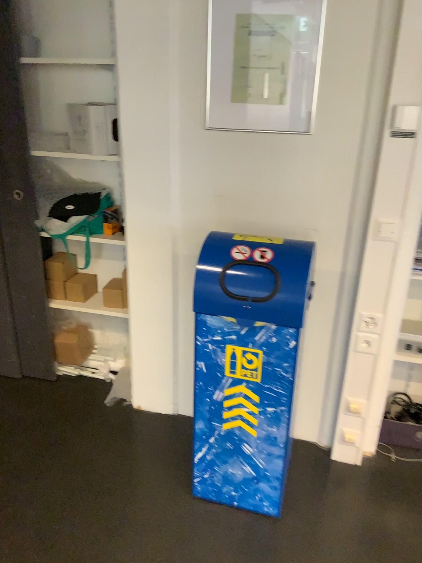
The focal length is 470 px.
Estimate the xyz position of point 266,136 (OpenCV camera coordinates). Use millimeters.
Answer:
(215, -536, 1806)

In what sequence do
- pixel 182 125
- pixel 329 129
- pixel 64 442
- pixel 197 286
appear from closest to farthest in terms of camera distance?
pixel 197 286
pixel 329 129
pixel 182 125
pixel 64 442

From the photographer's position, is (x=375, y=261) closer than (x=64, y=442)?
Yes

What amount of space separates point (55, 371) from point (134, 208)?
120cm

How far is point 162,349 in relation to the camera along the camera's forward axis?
2256 mm

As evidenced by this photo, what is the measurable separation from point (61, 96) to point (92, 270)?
90 cm

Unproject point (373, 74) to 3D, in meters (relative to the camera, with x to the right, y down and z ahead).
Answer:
(0.57, -0.70, 1.63)

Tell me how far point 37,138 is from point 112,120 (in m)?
0.39

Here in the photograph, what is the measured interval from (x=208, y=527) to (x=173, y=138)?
152 cm

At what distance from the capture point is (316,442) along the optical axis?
2207 mm

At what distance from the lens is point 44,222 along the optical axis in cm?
234

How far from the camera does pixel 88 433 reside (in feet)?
7.39

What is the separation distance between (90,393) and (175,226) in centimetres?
111

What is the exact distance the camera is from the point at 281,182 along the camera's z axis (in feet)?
6.08

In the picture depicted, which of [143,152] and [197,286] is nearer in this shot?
[197,286]

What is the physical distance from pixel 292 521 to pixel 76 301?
1498 millimetres

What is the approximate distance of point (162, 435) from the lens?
2.26 meters

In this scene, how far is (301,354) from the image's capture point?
2094 millimetres

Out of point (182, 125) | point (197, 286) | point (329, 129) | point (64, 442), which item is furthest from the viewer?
point (64, 442)

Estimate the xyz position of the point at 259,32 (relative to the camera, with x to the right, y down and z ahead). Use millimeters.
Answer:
(176, -863, 1669)

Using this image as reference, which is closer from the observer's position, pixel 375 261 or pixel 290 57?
pixel 290 57

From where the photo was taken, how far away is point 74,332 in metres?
2.68

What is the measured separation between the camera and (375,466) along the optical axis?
2115mm
